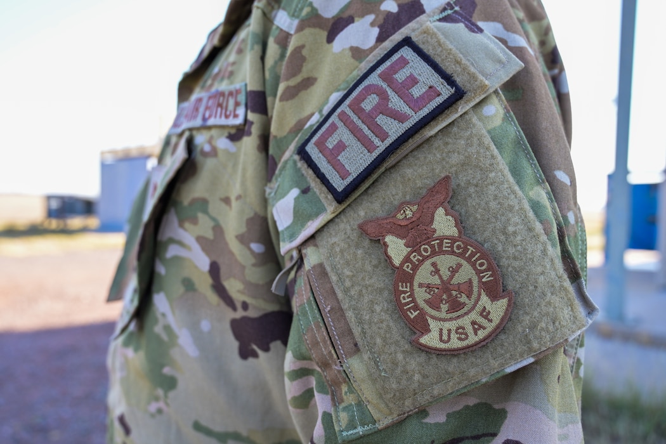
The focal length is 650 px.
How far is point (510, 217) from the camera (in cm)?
28.0
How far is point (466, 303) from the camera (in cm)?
28.1
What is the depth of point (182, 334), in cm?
43.4
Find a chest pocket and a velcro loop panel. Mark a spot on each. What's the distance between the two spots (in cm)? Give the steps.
Chest pocket: at (146, 230), depth ~ 46.1 cm
Velcro loop panel: at (481, 224), depth ~ 28.4 cm
Difference in the image plane ~ 19.7 cm
Depth difference = 46.1 - 28.4 = 17.7 cm
Distance = sqrt(difference in the image plane**2 + depth difference**2) = sqrt(19.7**2 + 17.7**2) = 26.5 cm
